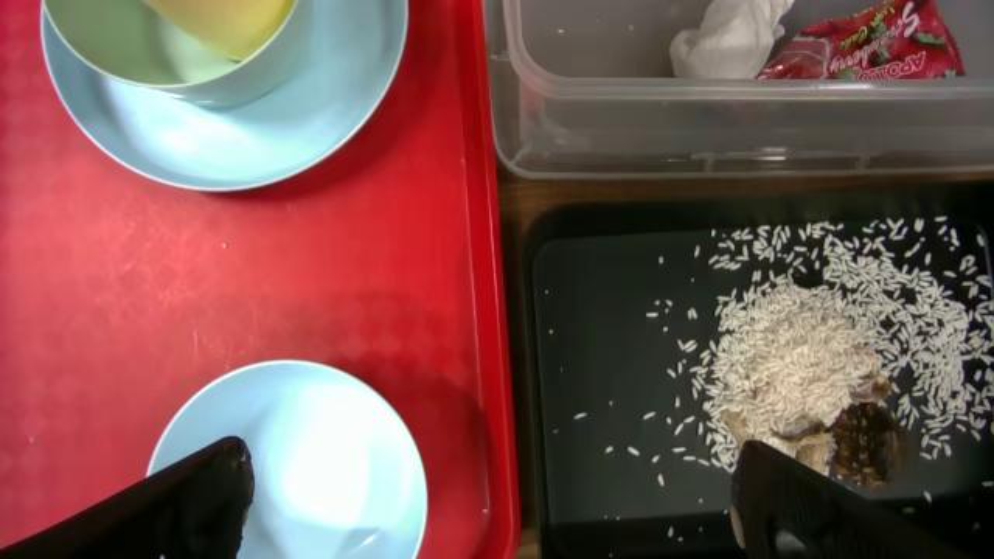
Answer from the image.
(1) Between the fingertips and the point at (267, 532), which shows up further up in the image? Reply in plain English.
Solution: In the image, the fingertips appear further up.
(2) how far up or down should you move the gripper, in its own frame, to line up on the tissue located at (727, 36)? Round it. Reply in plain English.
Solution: The up/down move of the end effector in its own frame that lines it up with the tissue located at (727, 36) is 8 cm up.
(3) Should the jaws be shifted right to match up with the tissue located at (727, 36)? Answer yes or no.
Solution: yes
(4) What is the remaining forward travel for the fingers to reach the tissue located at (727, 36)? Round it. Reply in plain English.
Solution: For the fingertips to be even with the tissue located at (727, 36), the arm must advance 19 cm.
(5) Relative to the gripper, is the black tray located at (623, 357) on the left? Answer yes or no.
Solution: no
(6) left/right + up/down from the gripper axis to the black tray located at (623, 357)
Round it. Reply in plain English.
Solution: The alignment correction needed for the black tray located at (623, 357) in the gripper's own frame is 7 cm to the right and 8 cm down.
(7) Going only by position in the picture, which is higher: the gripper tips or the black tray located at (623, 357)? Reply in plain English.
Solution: In the picture, the black tray located at (623, 357) appears higher than the gripper tips.
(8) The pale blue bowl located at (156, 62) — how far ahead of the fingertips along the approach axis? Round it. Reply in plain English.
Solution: For the fingertips to be even with the pale blue bowl located at (156, 62), the arm must advance 20 cm.
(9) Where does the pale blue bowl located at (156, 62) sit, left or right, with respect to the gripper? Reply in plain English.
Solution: Horizontally, the pale blue bowl located at (156, 62) is offset from the gripper to the left.
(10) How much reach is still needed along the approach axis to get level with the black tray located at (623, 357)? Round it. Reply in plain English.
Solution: Projected onto the approach axis, the distance from the fingertips to the black tray located at (623, 357) comes to 15 cm.
